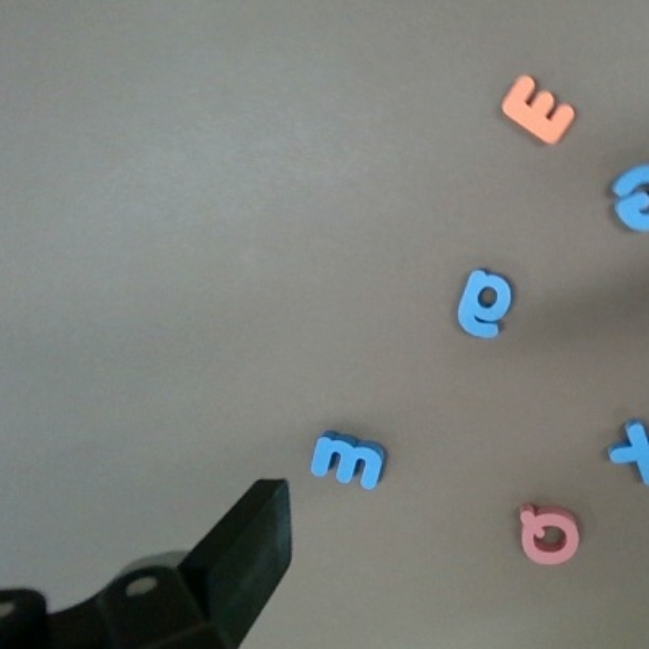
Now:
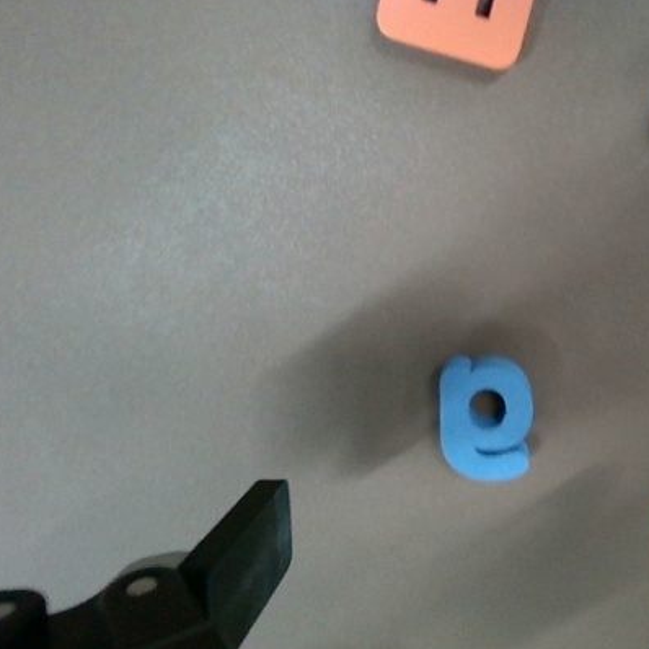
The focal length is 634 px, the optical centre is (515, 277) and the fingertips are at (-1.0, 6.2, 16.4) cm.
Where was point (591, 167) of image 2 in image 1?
[573, 199]
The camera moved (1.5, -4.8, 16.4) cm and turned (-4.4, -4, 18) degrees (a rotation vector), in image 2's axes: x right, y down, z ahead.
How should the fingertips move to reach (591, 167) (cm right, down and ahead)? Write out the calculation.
Same point in image 1: (573, 199)
Lens distortion: small
Without the rotation = (573, 199) rotated by (4.4, 4, -18) degrees = (583, 128)
Disparity in y = 128 - 167 = -39 px
Pixels from centre = 128 - 277 = -149 px
Depth = (focal length * move down - pixels from centre * move ahead) / disparity = (634 * (-4.8) - (-149) * 16.4) / (-39) = (-3043.2 - (-2443.6)) / (-39) = -599.6 / (-39) = 15.4 cm
Right of the camera = (x - centre x) * depth / focal length = (591 - 515) * 15.4 / 634 = 1.8 cm
Down from the camera = (y - centre y) * depth / focal length = (167 - 277) * 15.4 / 634 = -2.7 cm
Offset = (right, down, depth) - fingertips = (1.8, -2.7, 15.4) - (-1.0, 6.2, 16.4) = (2.8, -8.9, -1.0) cm
Is that point where the fingertips would close? no
